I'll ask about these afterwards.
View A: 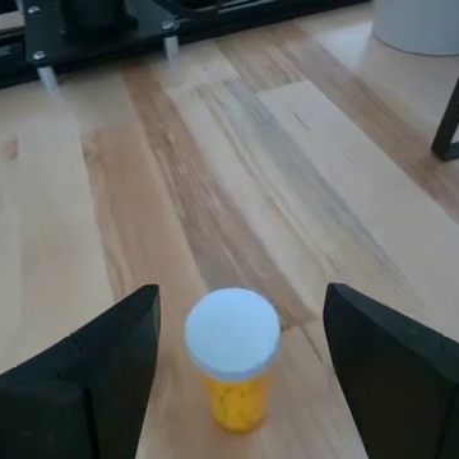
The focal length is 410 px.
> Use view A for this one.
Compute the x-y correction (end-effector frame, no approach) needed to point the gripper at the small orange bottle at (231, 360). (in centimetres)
left: 0.3 cm, down: 1.4 cm
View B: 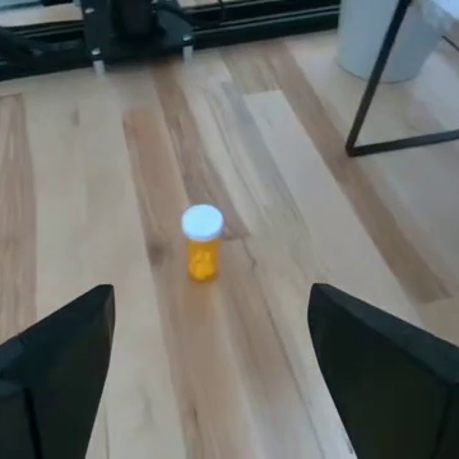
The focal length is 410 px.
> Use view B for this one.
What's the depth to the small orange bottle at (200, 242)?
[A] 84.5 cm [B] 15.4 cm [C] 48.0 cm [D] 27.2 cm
D
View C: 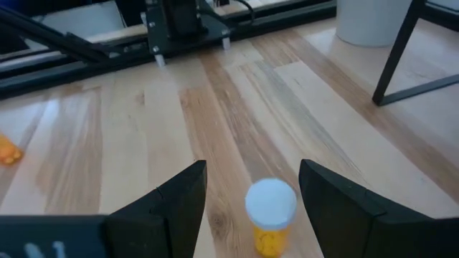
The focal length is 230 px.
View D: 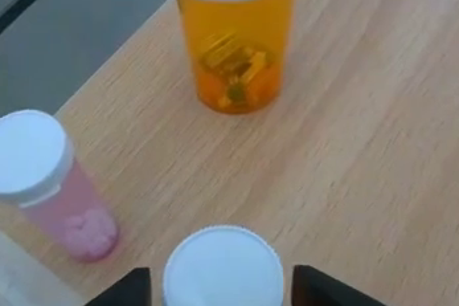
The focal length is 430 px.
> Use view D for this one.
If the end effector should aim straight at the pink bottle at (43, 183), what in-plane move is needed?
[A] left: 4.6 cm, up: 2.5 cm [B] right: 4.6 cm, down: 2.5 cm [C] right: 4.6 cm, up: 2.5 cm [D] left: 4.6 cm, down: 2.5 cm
A
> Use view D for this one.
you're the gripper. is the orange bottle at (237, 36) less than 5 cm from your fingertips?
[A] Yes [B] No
B
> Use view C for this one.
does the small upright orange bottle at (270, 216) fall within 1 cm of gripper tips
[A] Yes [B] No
B
